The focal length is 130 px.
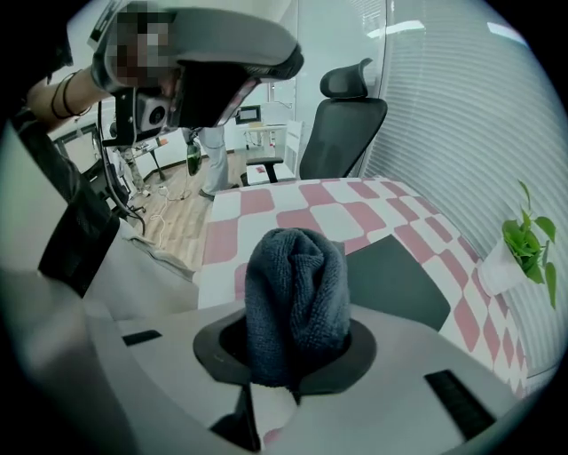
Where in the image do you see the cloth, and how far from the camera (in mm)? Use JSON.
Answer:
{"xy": [295, 298], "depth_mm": 65}

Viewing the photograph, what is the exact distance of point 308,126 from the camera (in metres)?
0.96

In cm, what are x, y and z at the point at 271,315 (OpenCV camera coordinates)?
(-0.8, 4.7, 6.4)

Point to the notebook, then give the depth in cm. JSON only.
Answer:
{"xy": [390, 280], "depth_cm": 13.5}

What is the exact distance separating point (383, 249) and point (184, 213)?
1.89m

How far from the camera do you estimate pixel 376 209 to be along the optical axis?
0.26 m

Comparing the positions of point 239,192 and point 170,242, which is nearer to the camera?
point 239,192

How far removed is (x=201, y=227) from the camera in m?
1.26

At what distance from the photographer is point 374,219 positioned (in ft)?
0.76

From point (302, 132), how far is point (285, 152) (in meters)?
0.43

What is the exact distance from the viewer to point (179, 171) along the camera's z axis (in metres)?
2.48

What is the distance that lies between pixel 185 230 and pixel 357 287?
1.58 meters

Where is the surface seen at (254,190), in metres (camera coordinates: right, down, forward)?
(-0.071, -0.082, 0.288)

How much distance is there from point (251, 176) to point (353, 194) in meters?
0.96

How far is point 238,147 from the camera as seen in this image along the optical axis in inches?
100.15

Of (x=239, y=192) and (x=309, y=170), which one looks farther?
(x=309, y=170)

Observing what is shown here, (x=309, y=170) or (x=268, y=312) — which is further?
(x=309, y=170)

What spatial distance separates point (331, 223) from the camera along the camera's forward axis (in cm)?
22.0

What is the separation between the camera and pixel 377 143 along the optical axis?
48.2 cm
